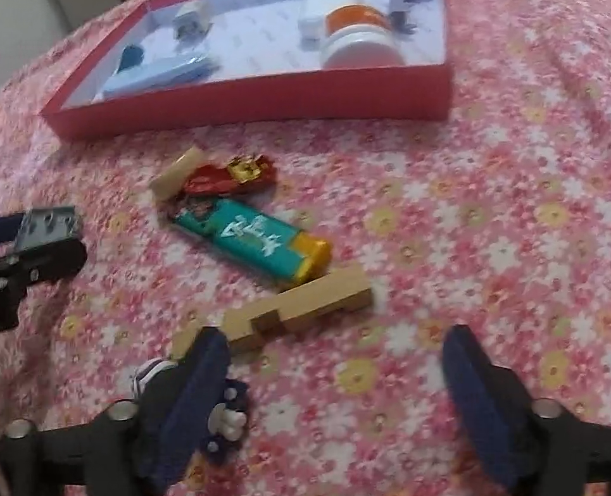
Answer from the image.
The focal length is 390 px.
Please tell me the depth of point column 444, row 410 as seen from the camera. Give it in mm. Return JSON.
Answer:
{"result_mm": 110}
Looking at this photo, is point column 415, row 48 or point column 292, row 439 farther from where the picture was taken? Return JSON.
Answer:
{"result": "point column 415, row 48"}
Say the depth of point column 300, row 262. Give it in mm. Return JSON.
Answer:
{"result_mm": 141}
